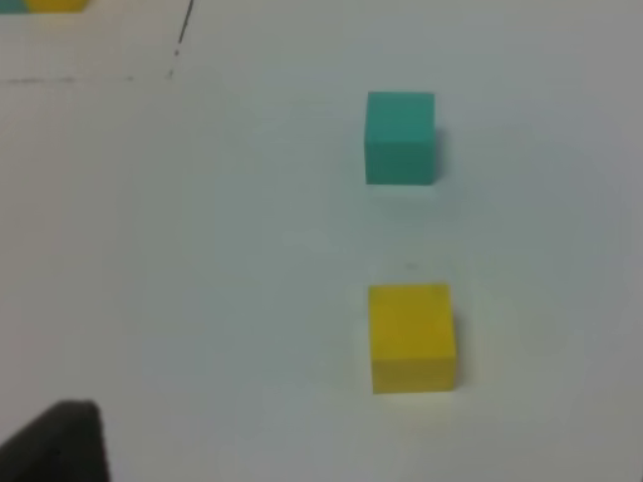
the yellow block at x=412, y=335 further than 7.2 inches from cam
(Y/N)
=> Y
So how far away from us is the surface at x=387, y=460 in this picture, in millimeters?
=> 352 millimeters
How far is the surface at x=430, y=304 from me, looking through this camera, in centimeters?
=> 36.3 centimeters
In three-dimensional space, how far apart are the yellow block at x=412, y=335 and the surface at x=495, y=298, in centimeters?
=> 7.0 centimeters
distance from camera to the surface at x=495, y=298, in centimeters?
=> 40.2 centimeters
